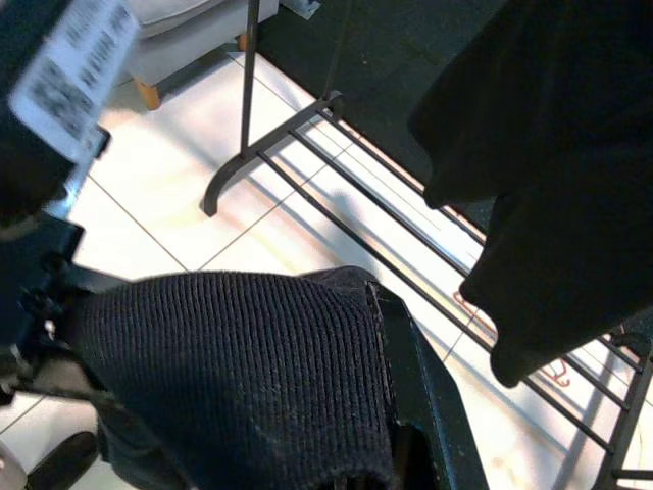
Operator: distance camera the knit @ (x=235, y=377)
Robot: 0.067 metres
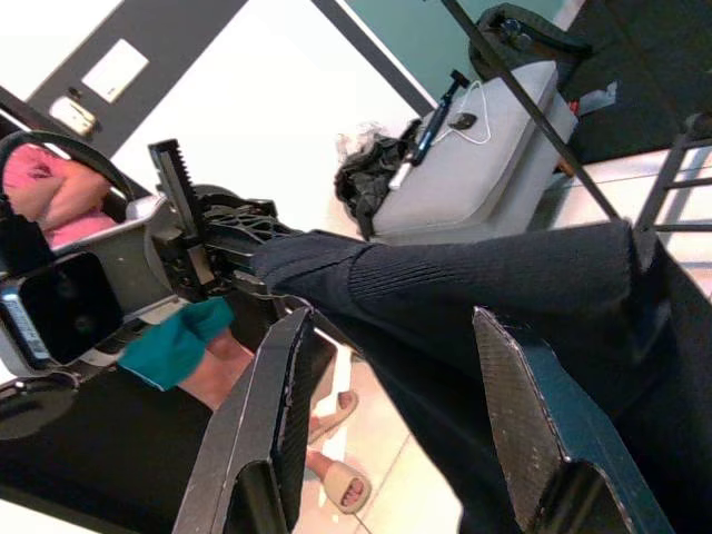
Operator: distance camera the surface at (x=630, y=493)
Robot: 0.061 metres
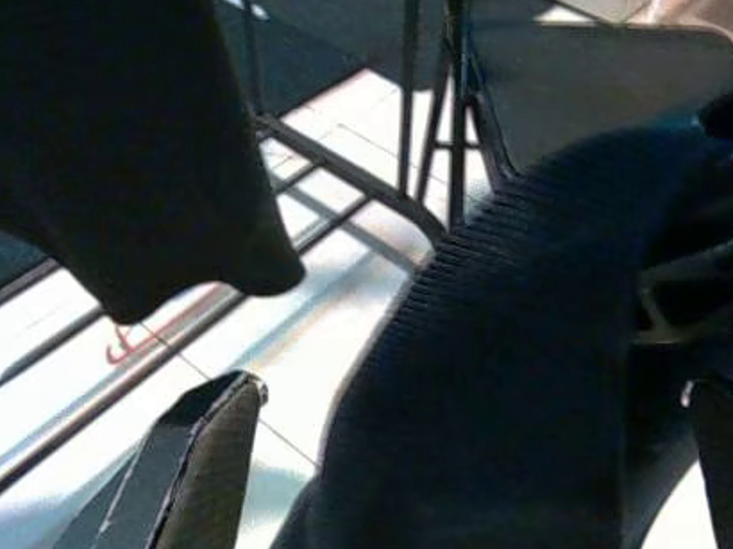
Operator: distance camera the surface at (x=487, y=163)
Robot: 0.788 metres
